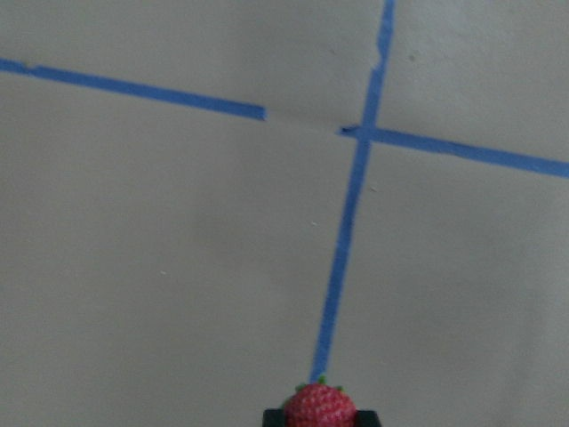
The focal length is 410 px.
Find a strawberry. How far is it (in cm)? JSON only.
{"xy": [318, 405], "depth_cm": 15.0}
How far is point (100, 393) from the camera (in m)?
0.290
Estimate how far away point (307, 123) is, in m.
0.290
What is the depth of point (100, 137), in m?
0.306
